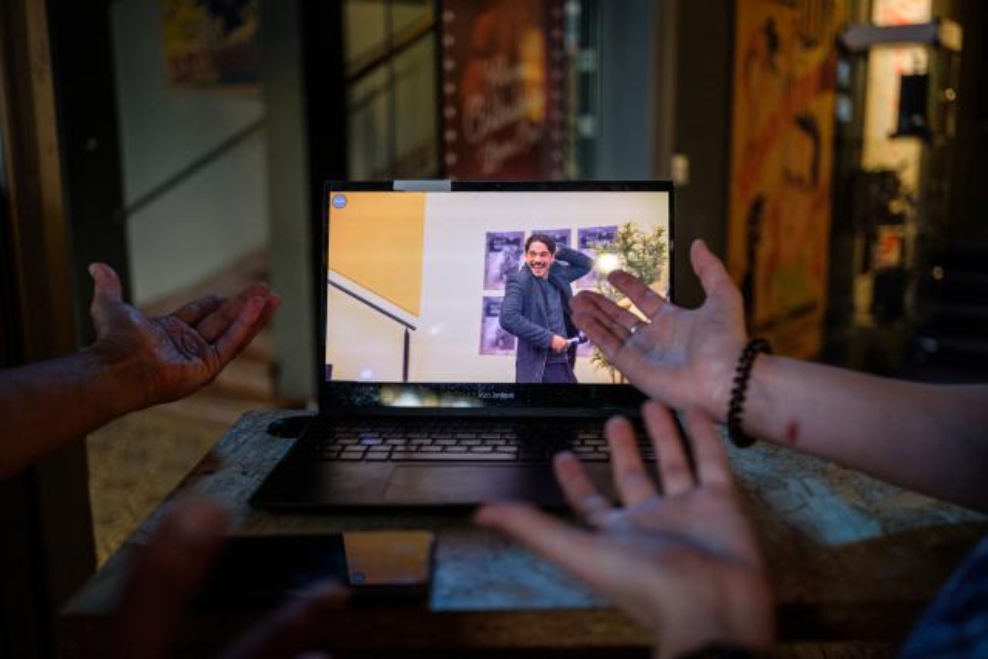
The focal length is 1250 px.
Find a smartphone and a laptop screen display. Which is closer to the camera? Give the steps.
Smartphone: at (315, 565), depth ≈ 82.8 cm
Laptop screen display: at (479, 280), depth ≈ 109.3 cm
Comparison: 82.8 < 109.3
Closer to the camera: smartphone
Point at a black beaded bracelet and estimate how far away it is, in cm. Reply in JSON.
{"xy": [743, 391], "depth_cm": 92.9}
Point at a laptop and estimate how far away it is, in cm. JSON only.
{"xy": [465, 341], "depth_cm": 108.3}
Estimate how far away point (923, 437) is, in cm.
88.2
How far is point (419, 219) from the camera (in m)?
1.099
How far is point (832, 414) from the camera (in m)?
0.899
